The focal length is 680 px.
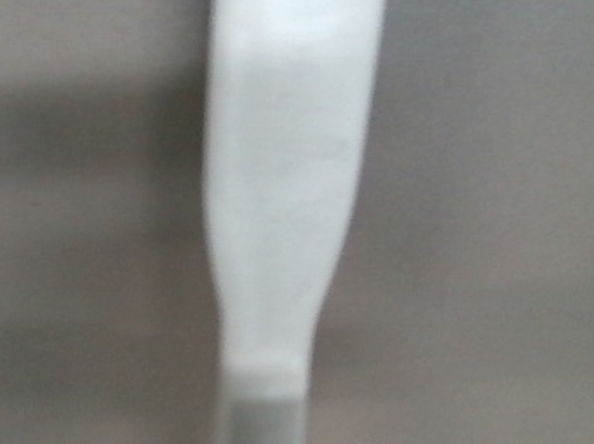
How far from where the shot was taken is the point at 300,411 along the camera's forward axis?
8.05 inches

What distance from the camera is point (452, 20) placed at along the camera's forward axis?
0.202 m

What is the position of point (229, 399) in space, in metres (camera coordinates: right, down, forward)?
(-0.020, 0.052, 0.198)

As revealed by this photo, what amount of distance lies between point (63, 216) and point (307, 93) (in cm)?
9.4

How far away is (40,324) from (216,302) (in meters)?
0.062

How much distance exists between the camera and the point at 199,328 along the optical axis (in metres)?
0.227

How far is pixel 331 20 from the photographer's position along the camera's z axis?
0.541 feet

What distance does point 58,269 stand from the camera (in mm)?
217

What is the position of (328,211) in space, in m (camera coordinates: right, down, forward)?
(0.008, -0.003, 0.181)

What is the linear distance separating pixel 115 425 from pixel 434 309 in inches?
4.68

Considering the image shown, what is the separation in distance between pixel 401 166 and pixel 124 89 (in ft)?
0.289

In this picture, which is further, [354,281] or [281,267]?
[354,281]

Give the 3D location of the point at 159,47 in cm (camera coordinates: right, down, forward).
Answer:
(-4.1, -5.2, 19.7)

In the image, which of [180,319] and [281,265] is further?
[180,319]

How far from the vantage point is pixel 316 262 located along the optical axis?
185mm

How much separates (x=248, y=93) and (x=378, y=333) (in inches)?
4.04

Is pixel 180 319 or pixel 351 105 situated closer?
pixel 351 105

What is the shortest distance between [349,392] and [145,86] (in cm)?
12.5

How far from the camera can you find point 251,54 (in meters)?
0.164

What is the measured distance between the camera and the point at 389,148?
212 millimetres

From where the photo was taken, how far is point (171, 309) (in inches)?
8.81
